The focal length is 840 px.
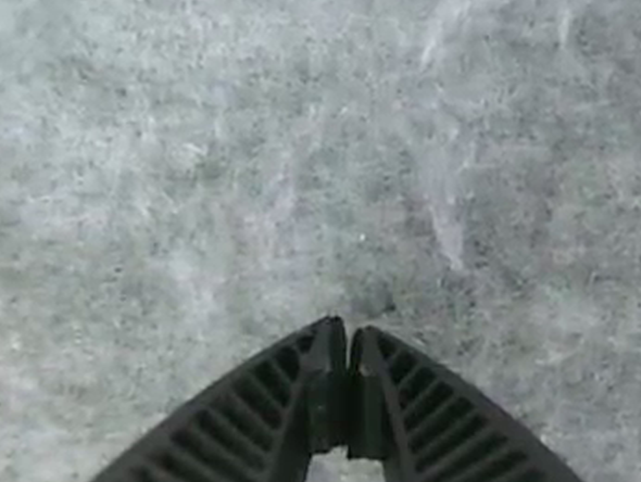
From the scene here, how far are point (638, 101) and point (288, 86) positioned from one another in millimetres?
63

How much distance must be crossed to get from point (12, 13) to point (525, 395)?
11.1cm

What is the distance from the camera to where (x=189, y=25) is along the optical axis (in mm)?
147

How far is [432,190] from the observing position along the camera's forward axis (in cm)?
14.8

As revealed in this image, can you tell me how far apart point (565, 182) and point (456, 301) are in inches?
1.15

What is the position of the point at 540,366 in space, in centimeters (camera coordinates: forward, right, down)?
(15.0, 3.9, 2.2)

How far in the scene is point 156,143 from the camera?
148mm

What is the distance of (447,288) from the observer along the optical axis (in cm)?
14.9

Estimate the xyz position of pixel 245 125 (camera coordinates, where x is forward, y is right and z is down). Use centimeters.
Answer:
(14.8, -1.3, -2.0)

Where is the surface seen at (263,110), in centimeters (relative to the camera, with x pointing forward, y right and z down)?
(14.8, -1.0, -2.3)

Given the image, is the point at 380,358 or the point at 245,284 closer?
the point at 380,358

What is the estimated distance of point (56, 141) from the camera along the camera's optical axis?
148 mm

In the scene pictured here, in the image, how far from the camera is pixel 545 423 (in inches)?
5.91

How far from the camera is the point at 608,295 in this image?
14.9 cm

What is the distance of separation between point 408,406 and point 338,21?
71 mm

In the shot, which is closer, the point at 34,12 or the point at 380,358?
the point at 380,358

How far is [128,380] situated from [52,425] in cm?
1.4

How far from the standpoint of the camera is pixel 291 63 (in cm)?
14.7

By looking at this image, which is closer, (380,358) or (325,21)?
(380,358)

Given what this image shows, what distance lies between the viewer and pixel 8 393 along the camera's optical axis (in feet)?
0.488

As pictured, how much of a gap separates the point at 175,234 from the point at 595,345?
77 mm
